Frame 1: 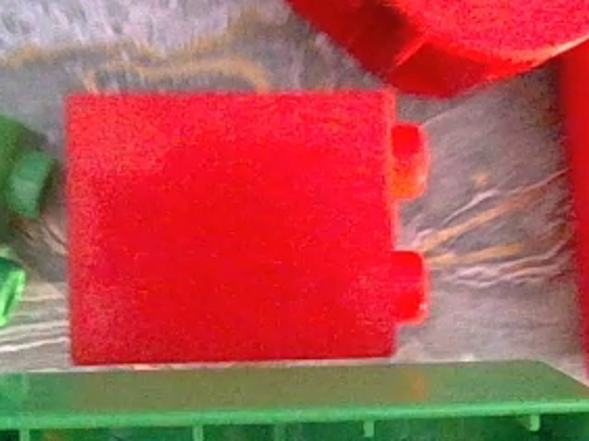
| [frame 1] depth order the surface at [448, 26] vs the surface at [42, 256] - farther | The surface at [42, 256] |
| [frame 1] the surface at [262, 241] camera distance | 0.095 metres |
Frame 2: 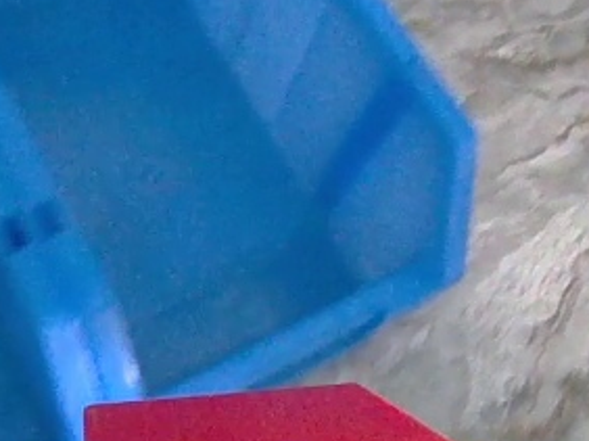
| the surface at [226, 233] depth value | 0.370 metres |
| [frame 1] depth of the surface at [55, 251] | 0.124 metres |
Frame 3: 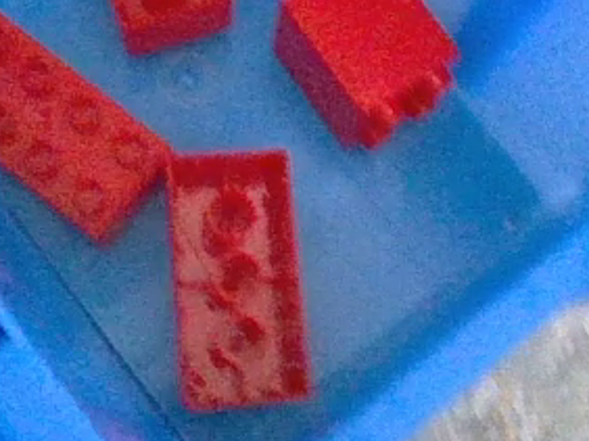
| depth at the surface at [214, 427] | 0.221 metres |
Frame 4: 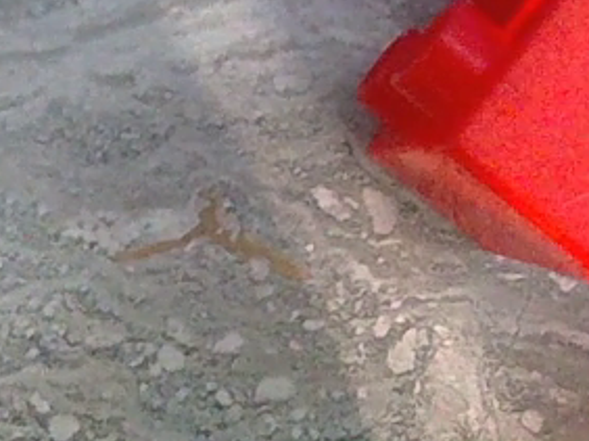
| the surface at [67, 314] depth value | 0.091 metres |
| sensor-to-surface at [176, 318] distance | 0.093 metres |
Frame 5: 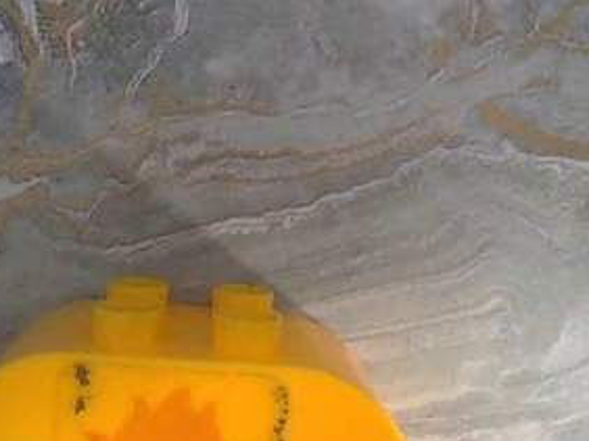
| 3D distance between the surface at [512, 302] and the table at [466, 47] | 0.043 metres |
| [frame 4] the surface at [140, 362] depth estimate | 0.093 metres |
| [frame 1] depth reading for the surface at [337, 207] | 0.096 metres |
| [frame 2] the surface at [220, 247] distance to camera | 0.366 metres |
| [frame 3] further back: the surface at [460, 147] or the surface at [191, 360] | The surface at [460, 147] |
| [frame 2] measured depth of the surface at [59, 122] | 0.371 metres |
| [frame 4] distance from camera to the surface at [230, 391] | 0.094 metres |
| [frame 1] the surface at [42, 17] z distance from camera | 0.125 metres |
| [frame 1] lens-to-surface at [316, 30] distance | 0.128 metres |
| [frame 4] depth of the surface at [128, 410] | 0.093 metres |
